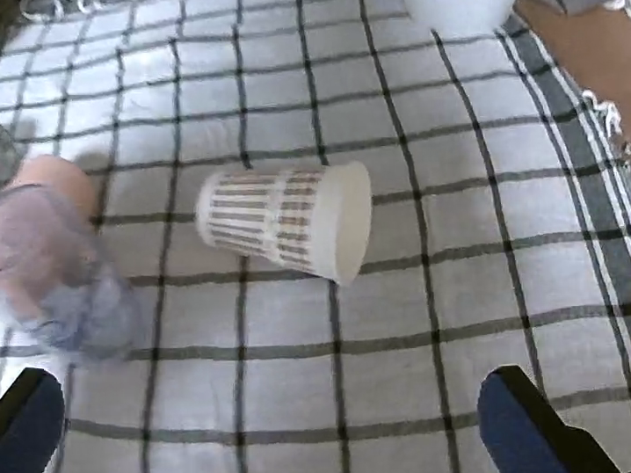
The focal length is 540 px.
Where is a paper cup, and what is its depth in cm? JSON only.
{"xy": [289, 220], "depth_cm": 29.4}
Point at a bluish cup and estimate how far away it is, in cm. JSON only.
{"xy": [52, 272], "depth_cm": 24.9}
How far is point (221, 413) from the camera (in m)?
0.29
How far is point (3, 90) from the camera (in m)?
0.52
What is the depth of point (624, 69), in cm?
40.0
